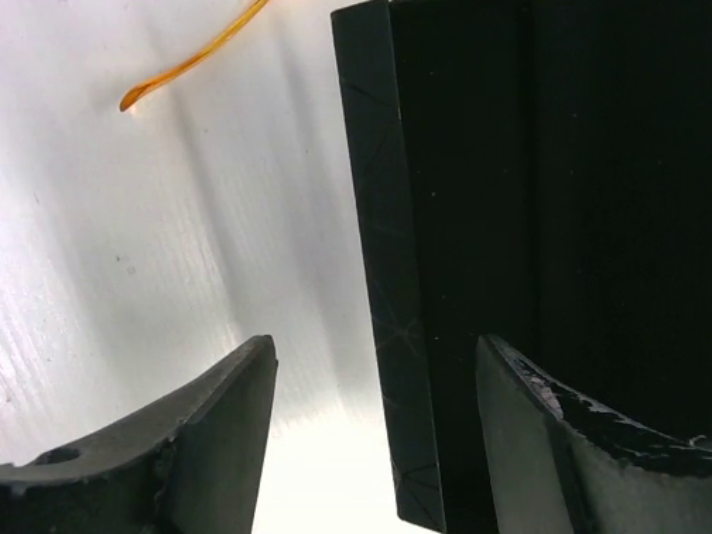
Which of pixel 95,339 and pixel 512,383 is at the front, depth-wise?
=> pixel 512,383
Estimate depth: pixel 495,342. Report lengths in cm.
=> 13.2 centimeters
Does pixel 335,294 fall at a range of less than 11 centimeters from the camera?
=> no
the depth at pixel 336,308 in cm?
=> 24.3 centimeters
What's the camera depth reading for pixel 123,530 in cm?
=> 6.1 centimeters
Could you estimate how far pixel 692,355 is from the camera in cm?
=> 11.6 centimeters
